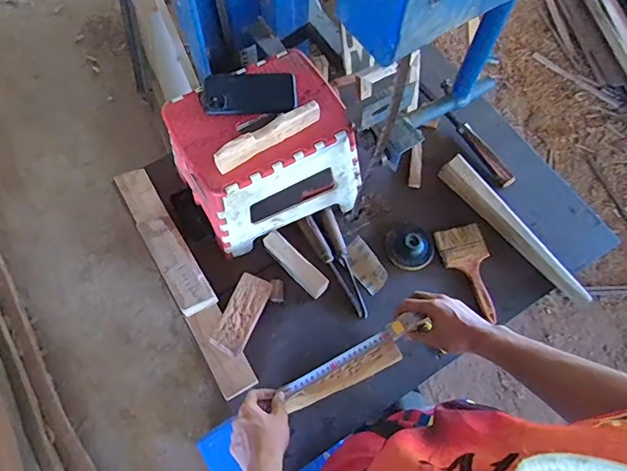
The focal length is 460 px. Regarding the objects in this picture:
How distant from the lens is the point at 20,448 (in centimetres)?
119.5

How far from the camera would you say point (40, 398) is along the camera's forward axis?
4.378 ft

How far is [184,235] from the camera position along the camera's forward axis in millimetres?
868

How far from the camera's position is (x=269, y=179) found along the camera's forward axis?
0.727m

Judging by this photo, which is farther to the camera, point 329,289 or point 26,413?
point 26,413

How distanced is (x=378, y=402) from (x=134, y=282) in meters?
1.083

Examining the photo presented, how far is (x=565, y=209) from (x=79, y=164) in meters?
1.675

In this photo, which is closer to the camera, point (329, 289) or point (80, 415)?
point (329, 289)

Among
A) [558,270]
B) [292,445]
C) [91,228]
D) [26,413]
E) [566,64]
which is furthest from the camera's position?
[566,64]

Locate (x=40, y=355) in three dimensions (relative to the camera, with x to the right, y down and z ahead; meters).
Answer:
(-0.839, 0.367, 1.425)

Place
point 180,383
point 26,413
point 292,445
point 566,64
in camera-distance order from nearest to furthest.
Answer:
point 292,445 → point 26,413 → point 180,383 → point 566,64

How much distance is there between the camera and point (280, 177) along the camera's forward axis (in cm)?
73.6

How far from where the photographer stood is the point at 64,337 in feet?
4.839

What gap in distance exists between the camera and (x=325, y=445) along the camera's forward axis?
764 millimetres

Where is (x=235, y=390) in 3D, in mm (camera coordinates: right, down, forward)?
(-129, 255, 764)

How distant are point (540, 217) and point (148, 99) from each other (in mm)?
1529

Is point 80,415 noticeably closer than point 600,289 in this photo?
Yes

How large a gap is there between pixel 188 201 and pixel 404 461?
63.8cm

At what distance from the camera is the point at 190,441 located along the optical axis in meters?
1.428

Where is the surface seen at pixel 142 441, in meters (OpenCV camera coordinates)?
(-0.516, 0.622, 1.398)

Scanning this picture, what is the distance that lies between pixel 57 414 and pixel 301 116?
1183 mm

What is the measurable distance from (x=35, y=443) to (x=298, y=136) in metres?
1.132

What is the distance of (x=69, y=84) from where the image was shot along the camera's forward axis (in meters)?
2.047
